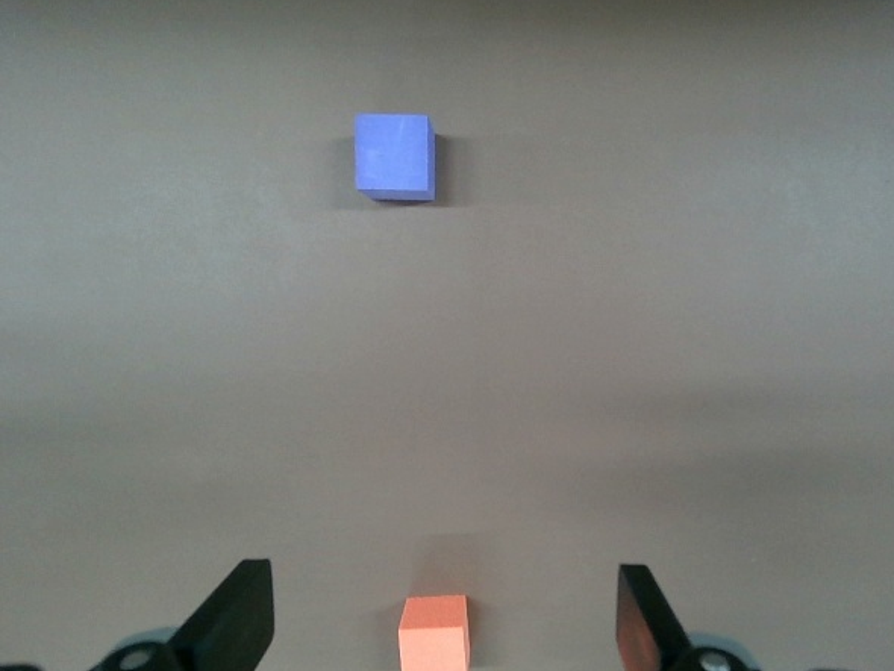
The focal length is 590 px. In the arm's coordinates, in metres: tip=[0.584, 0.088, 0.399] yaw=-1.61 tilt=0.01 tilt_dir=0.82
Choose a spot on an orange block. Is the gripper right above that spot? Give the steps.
Orange block: at (432, 632)
Spot straight below the gripper: (476, 378)
Error right in the image ~ -0.044 m
Error up in the image ~ -0.230 m
Image right, in the arm's axes = (cos(yaw), sin(yaw)) = (cos(-1.61), sin(-1.61)) = (-0.039, -0.999)
Image up, in the arm's axes = (-sin(yaw), cos(yaw)) = (0.999, -0.039)
Move = error right * image right + error up * image up = -0.044 * (-0.039, -0.999) + (-0.230) * (0.999, -0.039) = (-0.228, 0.053) m
Goal = tip + move = (0.584, 0.088) + (-0.228, 0.053) = (0.356, 0.141) m
Distance to move = sqrt((-0.228)**2 + 0.053**2) = 0.234 m
Lined up (within 0.02 m)? 0.234 >= 0.02, so no
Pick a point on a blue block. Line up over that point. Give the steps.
Blue block: at (391, 143)
Spot straight below the gripper: (476, 378)
Error right in the image ~ -0.064 m
Error up in the image ~ 0.203 m
Image right, in the arm's axes = (cos(yaw), sin(yaw)) = (cos(-1.61), sin(-1.61)) = (-0.039, -0.999)
Image up, in the arm's axes = (-sin(yaw), cos(yaw)) = (0.999, -0.039)
Move = error right * image right + error up * image up = -0.064 * (-0.039, -0.999) + 0.203 * (0.999, -0.039) = (0.205, 0.056) m
Goal = tip + move = (0.584, 0.088) + (0.205, 0.056) = (0.789, 0.144) m
Distance to move = sqrt(0.205**2 + 0.056**2) = 0.213 m
Lined up to begin with (within 0.02 m)? 0.213 >= 0.02, so no
